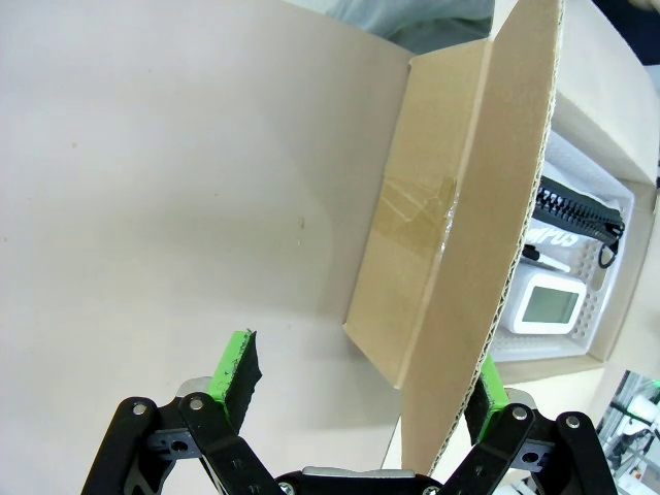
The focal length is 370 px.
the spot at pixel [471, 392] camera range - 11.5 cm
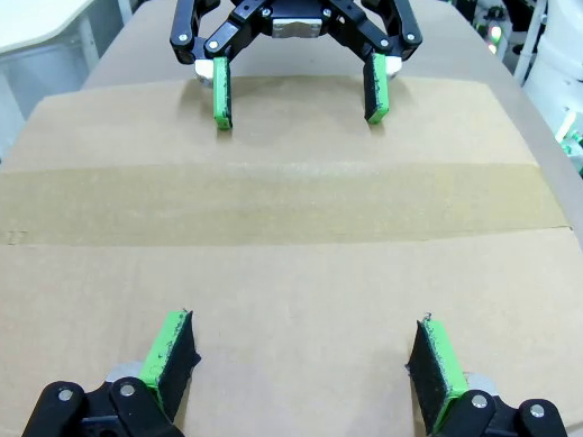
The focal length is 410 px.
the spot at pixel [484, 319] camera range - 15.7 cm
